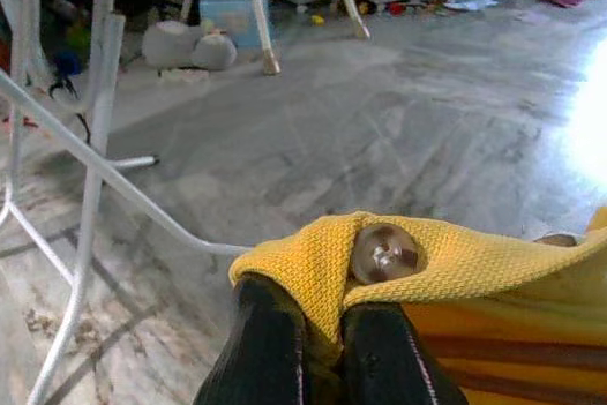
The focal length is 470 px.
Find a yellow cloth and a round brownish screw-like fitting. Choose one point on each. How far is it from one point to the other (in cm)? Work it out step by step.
Yellow cloth: pixel (482, 285), depth ≈ 8.2 cm
Round brownish screw-like fitting: pixel (386, 250), depth ≈ 8.3 cm
Offset in the image plane ≈ 1.8 cm
Depth offset = 8.3 - 8.2 = 0.1 cm
Total distance = sqrt(offset in the image plane^2 + depth offset^2) = sqrt(1.8^2 + 0.1^2) = 1.8 cm
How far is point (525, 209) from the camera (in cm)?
120.3
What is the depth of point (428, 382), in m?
0.063
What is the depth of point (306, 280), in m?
0.080
